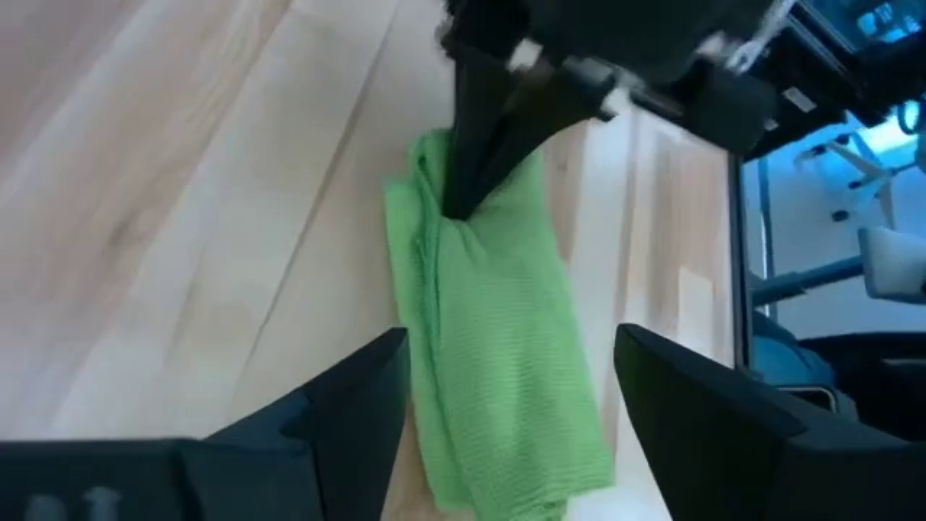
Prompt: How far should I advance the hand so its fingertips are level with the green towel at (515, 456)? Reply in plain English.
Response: For the fingertips to be even with the green towel at (515, 456), the arm must advance 1.8 inches.

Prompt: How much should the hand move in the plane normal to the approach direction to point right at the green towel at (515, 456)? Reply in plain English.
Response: To center the green towel at (515, 456) on the tool axis, the gripper moves 0.3 inches right and 2.8 inches down.

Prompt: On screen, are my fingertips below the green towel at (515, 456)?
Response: No.

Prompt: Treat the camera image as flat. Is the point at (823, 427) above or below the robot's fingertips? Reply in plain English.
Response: In the camera image, the point at (823, 427) is below the robot's fingertips.

